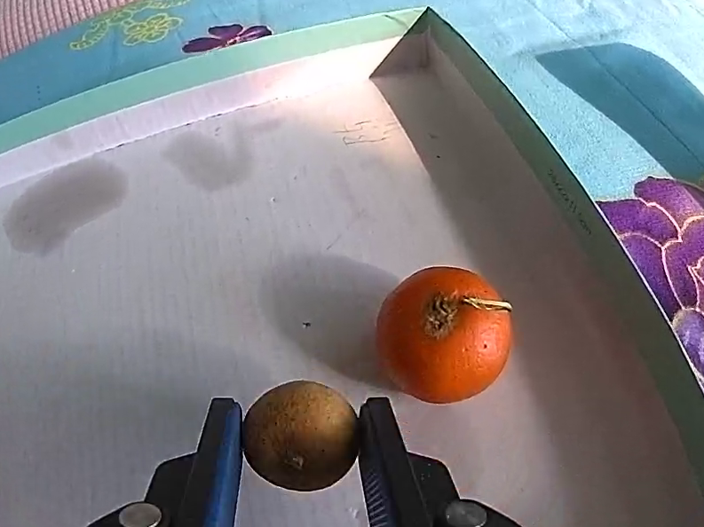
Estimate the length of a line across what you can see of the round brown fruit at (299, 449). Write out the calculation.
Actual span ≈ 2.5 cm
Edge pixels: (299, 381), (299, 491)
Span in the image = 491 - 381 = 110 px
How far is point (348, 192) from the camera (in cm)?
19.4
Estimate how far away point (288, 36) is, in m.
0.212
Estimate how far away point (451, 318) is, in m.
0.126
